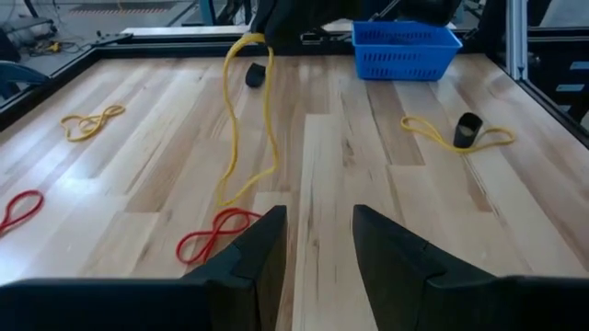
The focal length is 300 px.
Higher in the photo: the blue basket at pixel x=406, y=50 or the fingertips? the blue basket at pixel x=406, y=50
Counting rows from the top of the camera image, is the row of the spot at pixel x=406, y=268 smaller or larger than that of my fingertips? larger
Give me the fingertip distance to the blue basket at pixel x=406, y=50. 0.391 meters
